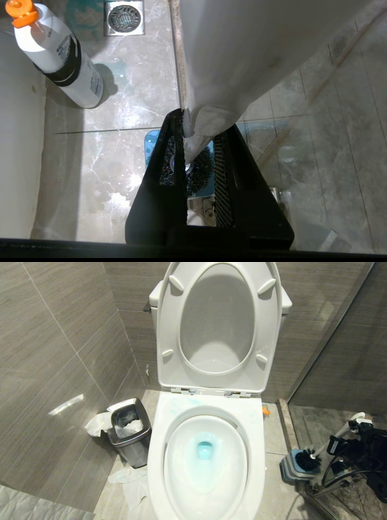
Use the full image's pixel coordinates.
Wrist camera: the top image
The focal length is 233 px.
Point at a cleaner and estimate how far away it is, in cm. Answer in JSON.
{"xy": [65, 67], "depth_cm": 36.3}
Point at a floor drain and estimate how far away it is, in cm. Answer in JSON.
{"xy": [124, 17], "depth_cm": 57.6}
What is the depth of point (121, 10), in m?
0.579
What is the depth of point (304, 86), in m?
0.525
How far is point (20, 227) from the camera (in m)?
0.426
